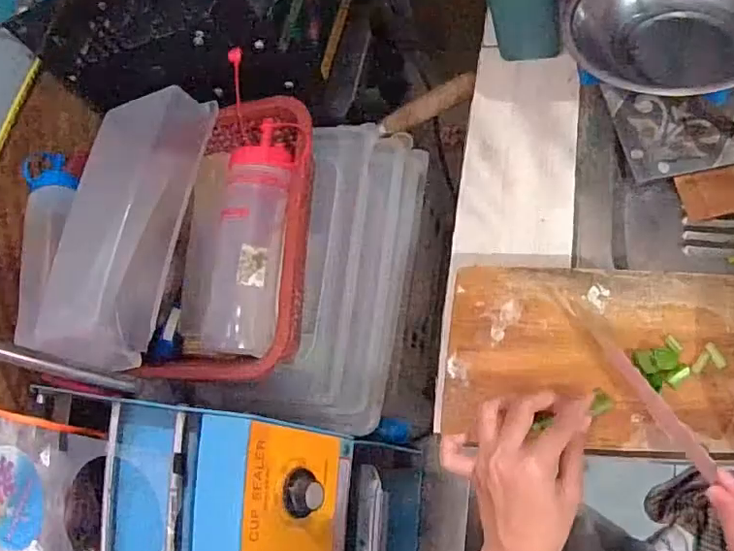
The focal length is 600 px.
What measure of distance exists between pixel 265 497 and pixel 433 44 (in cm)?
56.8

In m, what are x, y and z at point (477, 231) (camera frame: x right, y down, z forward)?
(0.098, -0.040, 0.528)

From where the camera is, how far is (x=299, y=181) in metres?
0.516

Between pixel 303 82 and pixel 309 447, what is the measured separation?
34.7 cm

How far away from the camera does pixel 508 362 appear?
16.46 inches

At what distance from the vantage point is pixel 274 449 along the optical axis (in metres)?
0.415

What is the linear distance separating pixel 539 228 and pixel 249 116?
0.972 feet

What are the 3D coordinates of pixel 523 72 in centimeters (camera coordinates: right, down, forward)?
(14.8, -21.0, 57.0)

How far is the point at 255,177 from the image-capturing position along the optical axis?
0.522 meters

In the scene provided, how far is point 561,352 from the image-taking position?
407 mm

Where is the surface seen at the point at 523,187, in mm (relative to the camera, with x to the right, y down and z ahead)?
(141, -82, 529)

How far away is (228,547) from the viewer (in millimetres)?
373

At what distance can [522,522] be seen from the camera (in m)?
0.335

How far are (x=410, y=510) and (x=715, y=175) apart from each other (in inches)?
18.39

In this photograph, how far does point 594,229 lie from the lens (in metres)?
0.494

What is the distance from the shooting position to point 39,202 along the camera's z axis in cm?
57.2
